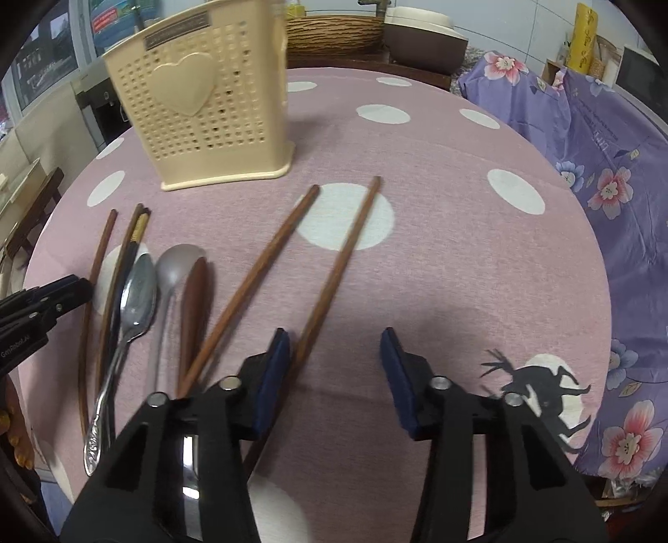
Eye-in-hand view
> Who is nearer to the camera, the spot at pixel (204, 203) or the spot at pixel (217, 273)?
spot at pixel (217, 273)
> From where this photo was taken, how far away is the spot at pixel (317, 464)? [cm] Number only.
9
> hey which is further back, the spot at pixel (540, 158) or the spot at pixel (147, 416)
spot at pixel (540, 158)
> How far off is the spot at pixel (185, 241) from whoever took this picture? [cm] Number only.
17
